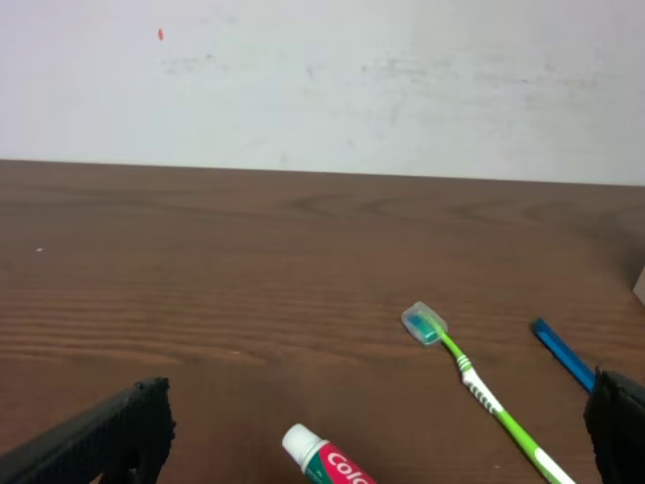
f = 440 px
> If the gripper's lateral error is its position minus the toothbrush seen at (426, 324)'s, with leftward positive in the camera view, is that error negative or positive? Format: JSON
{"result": "positive"}
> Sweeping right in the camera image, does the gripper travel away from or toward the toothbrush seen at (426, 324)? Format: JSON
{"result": "toward"}
